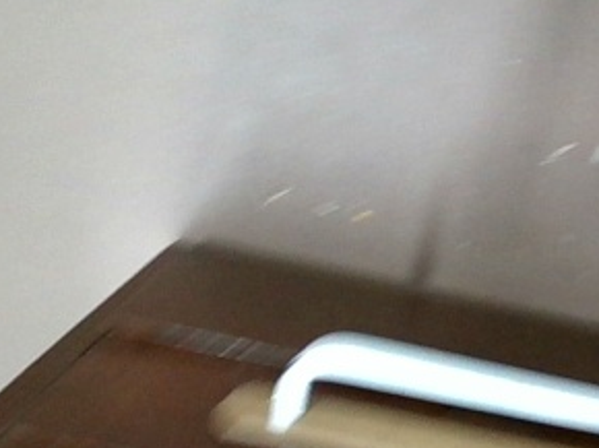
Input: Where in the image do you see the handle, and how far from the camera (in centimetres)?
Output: 511,405, 25.7 centimetres
